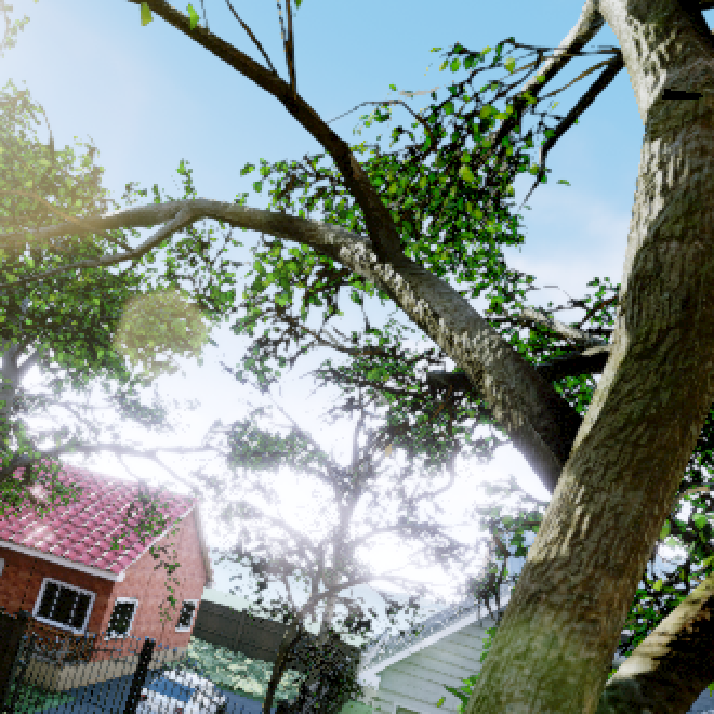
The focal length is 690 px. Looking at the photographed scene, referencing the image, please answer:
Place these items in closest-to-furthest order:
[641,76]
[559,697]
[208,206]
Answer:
1. [559,697]
2. [641,76]
3. [208,206]

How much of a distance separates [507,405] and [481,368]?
11.3 inches

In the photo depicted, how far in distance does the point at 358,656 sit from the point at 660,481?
3307 cm

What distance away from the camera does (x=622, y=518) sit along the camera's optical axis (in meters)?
2.66

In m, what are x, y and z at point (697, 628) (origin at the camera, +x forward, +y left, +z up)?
(2.79, -1.26, -1.05)

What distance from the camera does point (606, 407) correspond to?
2870 mm

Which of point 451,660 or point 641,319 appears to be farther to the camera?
point 451,660

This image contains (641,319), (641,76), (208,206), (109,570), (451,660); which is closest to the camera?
(641,319)

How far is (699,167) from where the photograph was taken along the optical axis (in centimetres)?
321

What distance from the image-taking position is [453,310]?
155 inches

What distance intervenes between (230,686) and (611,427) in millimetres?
27140

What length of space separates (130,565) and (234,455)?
696 centimetres

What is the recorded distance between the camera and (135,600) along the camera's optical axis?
2268 centimetres

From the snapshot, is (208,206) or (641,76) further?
(208,206)

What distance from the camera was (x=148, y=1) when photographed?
12.1 ft

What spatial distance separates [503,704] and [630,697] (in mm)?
538

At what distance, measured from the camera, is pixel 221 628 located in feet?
120

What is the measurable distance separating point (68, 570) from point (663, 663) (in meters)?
22.1

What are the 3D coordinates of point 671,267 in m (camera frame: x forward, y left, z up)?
(3.03, -1.18, 0.32)

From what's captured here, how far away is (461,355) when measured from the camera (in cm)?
379

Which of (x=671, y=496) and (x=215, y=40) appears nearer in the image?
(x=671, y=496)

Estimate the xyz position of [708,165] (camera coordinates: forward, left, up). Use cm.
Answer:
(321, -137, 74)

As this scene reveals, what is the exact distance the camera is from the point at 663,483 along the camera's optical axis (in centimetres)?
273
